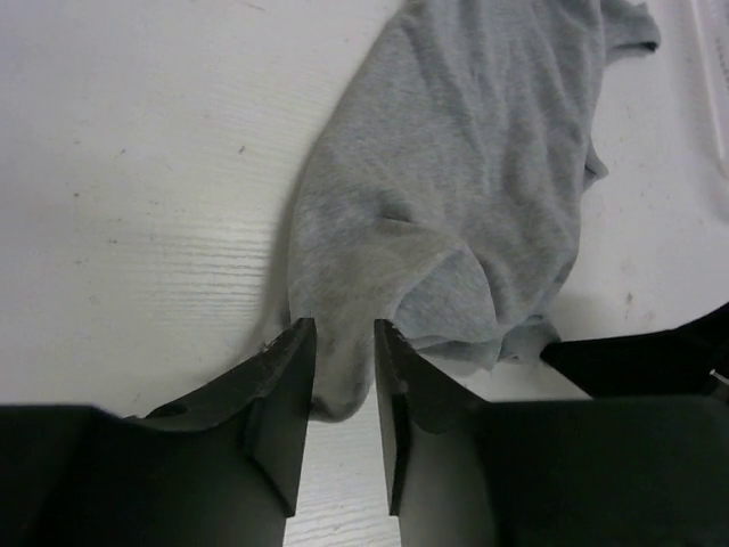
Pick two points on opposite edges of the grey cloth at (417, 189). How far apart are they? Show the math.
True span ~ 17.0 cm
Endpoints: (313, 153), (578, 245)
Span in pixels = sqrt((578 - 313)**2 + (245 - 153)**2) = 281 px
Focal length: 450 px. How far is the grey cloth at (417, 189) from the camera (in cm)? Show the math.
Depth = focal length * true span / span in pixels = 450 * 17.0 / 281 = 27.2 cm
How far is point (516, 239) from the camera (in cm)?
26.7
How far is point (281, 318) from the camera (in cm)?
22.2
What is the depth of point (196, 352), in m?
0.201
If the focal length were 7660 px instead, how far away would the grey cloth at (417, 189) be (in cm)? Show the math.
Depth = focal length * true span / span in pixels = 7660 * 17.0 / 281 = 463.4 cm
